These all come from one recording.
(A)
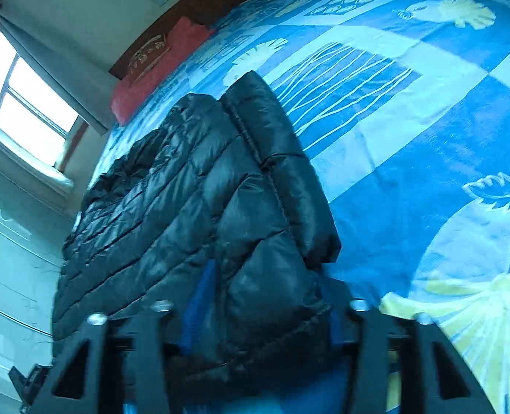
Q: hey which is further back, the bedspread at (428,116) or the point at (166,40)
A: point at (166,40)
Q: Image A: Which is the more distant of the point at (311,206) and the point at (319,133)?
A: point at (319,133)
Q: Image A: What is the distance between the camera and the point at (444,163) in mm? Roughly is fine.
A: 91
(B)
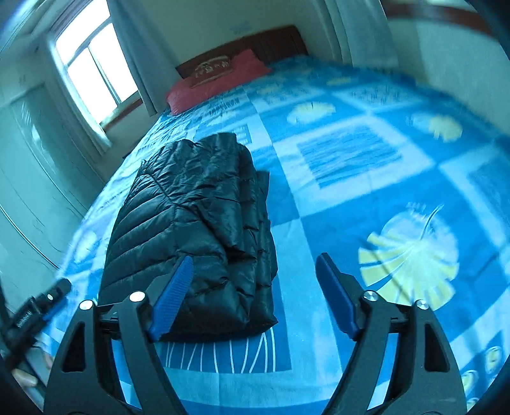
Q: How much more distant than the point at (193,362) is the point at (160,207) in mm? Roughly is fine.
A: 58
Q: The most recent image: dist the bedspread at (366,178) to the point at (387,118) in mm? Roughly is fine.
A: 214
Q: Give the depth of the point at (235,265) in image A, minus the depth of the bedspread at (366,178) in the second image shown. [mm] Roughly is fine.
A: -139
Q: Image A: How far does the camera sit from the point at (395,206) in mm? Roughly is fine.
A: 103
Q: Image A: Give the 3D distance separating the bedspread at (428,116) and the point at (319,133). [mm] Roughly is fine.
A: 83
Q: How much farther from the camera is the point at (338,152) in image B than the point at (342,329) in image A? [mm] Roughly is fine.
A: 259
